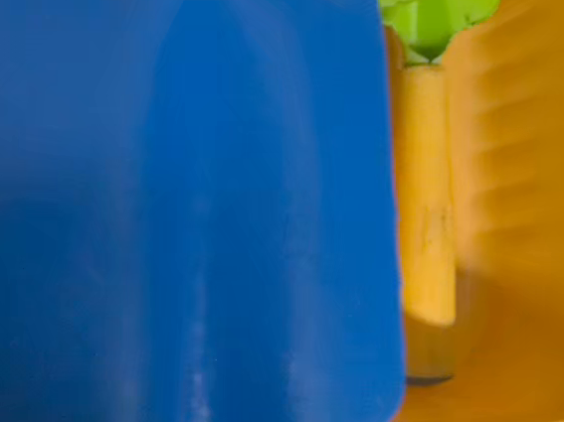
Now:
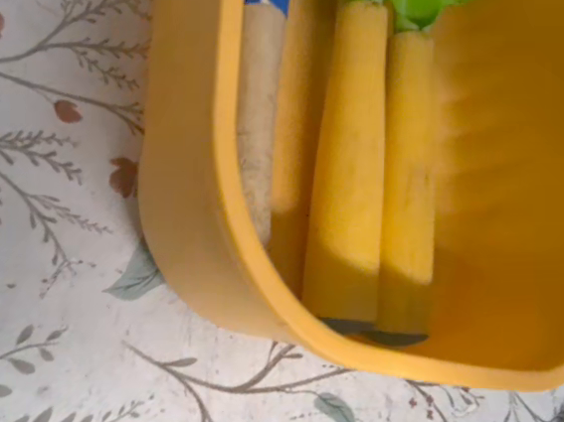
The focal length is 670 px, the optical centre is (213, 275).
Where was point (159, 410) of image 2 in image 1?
out of view
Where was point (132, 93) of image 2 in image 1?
hidden
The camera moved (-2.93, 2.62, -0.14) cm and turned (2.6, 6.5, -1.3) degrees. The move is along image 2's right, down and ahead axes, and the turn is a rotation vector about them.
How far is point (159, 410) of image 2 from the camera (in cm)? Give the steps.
In image 1: out of view, so can't triangulate
Depth ≈ 20.1 cm
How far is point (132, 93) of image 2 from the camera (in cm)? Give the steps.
In image 1: hidden, so can't triangulate
Depth ≈ 20.5 cm
